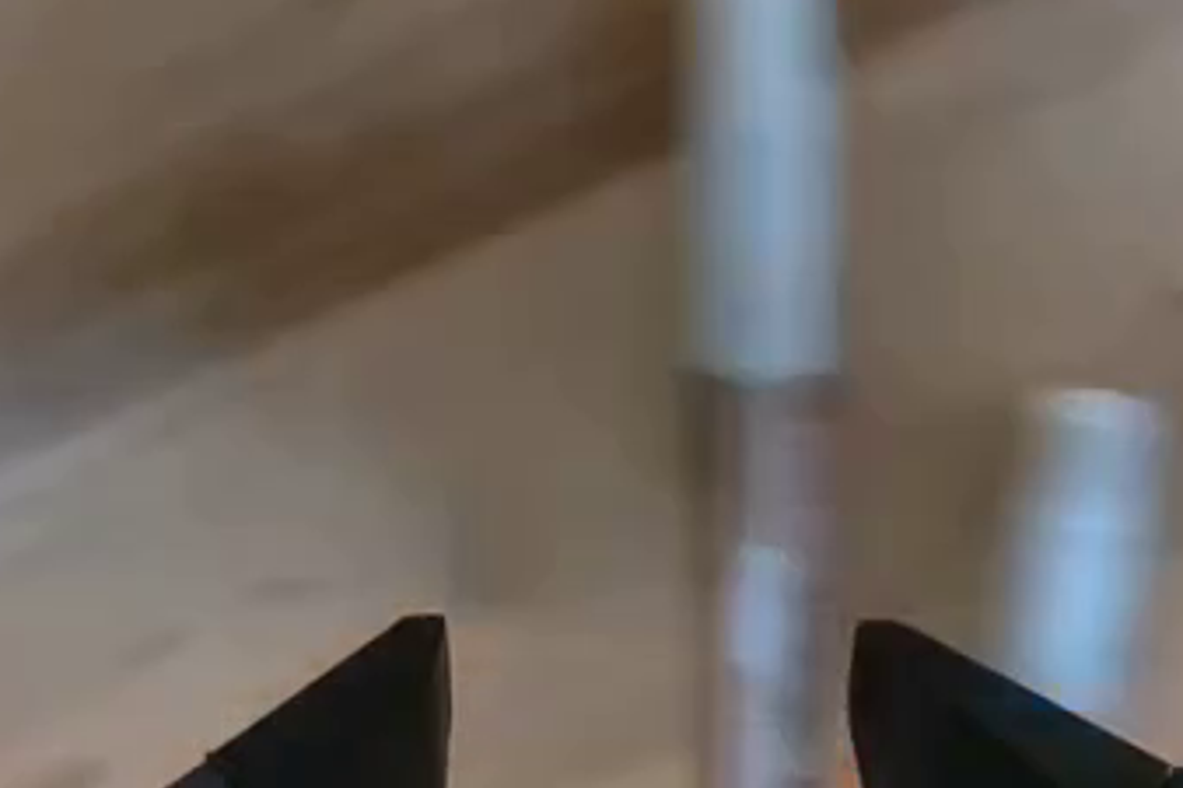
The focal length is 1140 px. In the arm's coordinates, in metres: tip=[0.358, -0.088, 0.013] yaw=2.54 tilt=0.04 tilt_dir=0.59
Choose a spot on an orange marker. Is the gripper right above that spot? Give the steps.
Orange marker: at (768, 593)
Going straight down, the gripper lands at: (665, 636)
Offset right in the image ≈ 0.010 m
Offset up in the image ≈ 0.006 m
Image right, in the arm's axes = (cos(yaw), sin(yaw)) = (cos(2.54), sin(2.54)) = (-0.824, 0.566)
Image up, in the arm's axes = (-sin(yaw), cos(yaw)) = (-0.566, -0.824)
Move = offset right * image right + offset up * image up = 0.010 * (-0.824, 0.566) + 0.006 * (-0.566, -0.824) = (-0.012, 0.001) m
Goal = tip + move = (0.358, -0.088) + (-0.012, 0.001) = (0.346, -0.087) m
Distance to move = sqrt((-0.012)^2 + 0.001^2) = 0.012 m
Lined up (within 0.02 m)? 0.012 < 0.02, so yes
